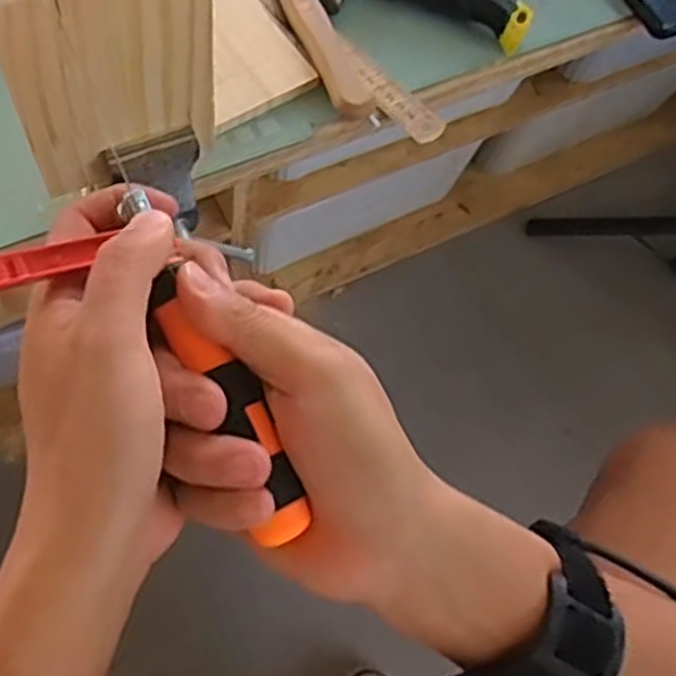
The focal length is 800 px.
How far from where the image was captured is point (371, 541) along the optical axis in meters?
0.288

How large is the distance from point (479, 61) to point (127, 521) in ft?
1.541

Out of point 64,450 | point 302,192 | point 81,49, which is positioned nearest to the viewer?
point 64,450

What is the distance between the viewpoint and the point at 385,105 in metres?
0.571

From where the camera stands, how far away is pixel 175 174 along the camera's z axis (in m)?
0.422

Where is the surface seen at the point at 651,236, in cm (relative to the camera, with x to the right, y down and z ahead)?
(42.3, -14.3, 115.3)

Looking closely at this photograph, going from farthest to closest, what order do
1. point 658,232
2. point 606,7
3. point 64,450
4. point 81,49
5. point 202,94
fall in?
point 658,232, point 606,7, point 202,94, point 81,49, point 64,450

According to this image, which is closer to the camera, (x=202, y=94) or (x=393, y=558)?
(x=393, y=558)

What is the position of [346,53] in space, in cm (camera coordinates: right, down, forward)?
(0.6, -20.5, 56.6)

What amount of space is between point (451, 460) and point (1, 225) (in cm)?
82.8

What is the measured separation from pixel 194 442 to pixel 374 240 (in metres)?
0.881

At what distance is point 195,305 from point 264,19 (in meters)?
0.365

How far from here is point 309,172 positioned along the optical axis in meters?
0.860

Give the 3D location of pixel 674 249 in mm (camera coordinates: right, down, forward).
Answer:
(451, -124, 1153)

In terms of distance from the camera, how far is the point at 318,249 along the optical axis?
1.122 meters

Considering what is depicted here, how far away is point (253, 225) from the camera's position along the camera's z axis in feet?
2.708

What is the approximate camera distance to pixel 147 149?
41.8cm

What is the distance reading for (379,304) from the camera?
1.142 m

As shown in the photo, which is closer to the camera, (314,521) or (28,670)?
(28,670)

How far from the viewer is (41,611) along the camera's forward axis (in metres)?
0.256

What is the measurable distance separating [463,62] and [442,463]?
692mm

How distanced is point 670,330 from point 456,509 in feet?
3.374
